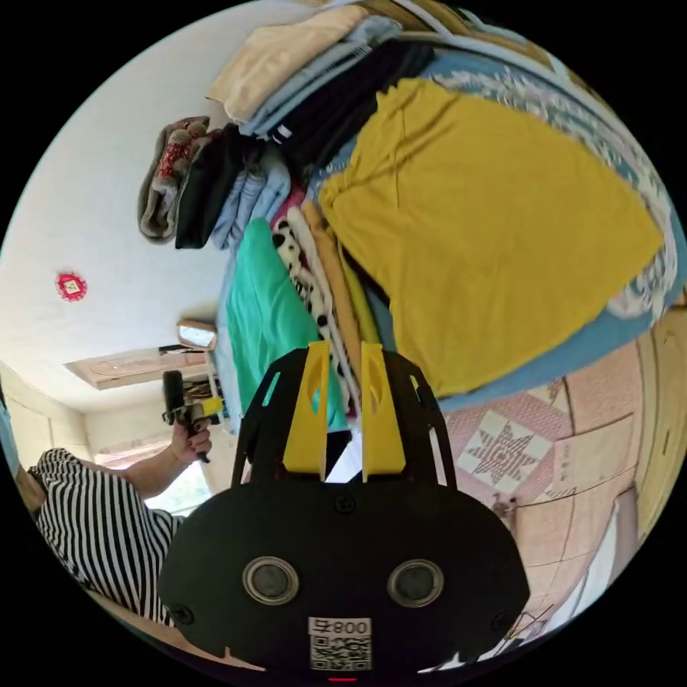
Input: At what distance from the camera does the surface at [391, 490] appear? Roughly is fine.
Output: 47 mm
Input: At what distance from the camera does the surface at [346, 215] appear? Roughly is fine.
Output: 175 mm
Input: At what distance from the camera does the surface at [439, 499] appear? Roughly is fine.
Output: 44 mm
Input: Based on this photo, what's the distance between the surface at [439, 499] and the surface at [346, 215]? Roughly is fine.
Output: 221 mm
